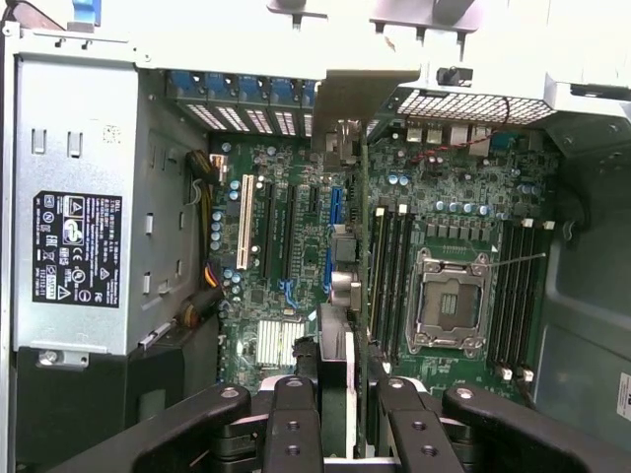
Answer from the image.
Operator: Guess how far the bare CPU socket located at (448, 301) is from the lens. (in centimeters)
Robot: It's about 36.8 centimeters away.
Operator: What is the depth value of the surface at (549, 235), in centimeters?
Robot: Maybe 36.2 centimeters.
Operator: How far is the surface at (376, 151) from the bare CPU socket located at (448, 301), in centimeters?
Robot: It's about 15.7 centimeters.
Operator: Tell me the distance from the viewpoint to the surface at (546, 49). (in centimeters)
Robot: Looks like 37.2 centimeters.
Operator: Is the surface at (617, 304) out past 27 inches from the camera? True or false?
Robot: false
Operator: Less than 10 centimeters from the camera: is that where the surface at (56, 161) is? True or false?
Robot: false
